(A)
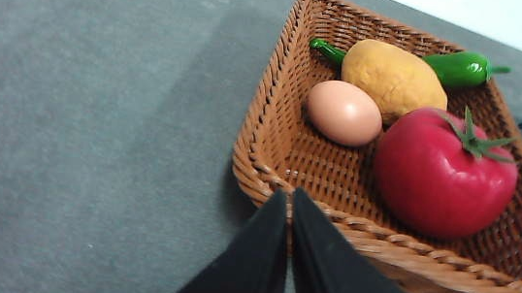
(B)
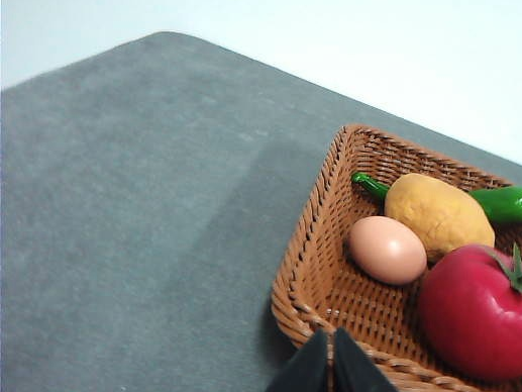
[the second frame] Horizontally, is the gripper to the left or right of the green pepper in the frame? Left
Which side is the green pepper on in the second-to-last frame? Right
